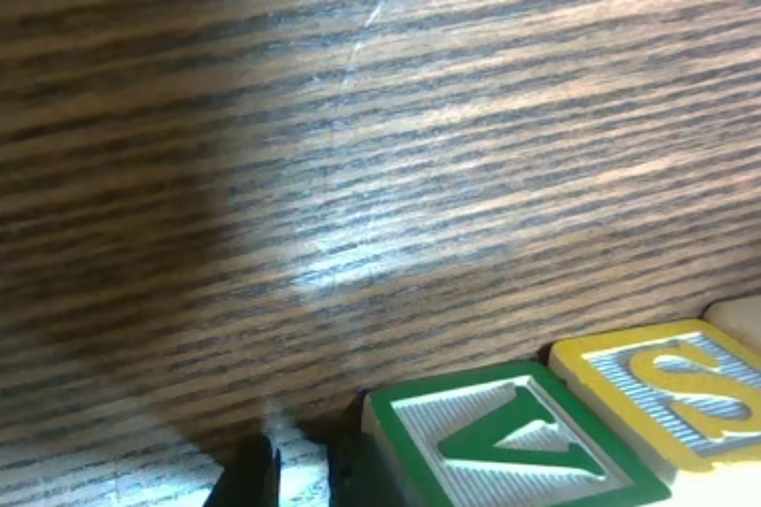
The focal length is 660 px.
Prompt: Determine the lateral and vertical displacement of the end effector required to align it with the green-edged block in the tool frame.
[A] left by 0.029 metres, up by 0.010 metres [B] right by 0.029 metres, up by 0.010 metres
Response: B

